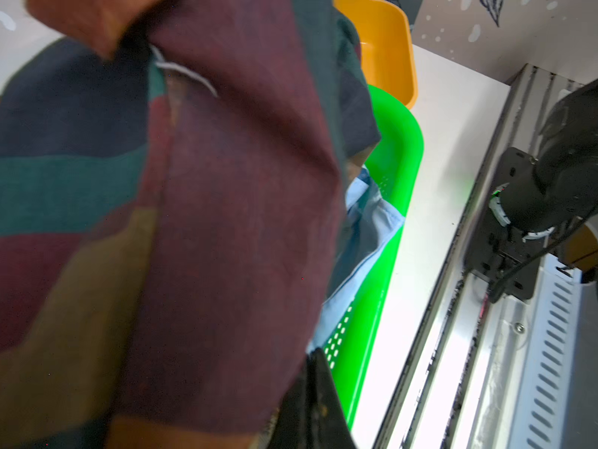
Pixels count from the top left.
Between point (369, 37) and point (529, 296), the one more in the foreground is point (529, 296).
Of point (406, 47) and point (539, 349), the one farther from the camera is point (406, 47).
From where the picture was taken, point (424, 351) is about 25.1 cm away.
The camera depth at point (444, 113) is 38.8 cm.
Point (444, 113) lies at a distance from point (529, 296) of about 26.6 cm.
The camera depth at point (438, 228) is 30.7 cm.
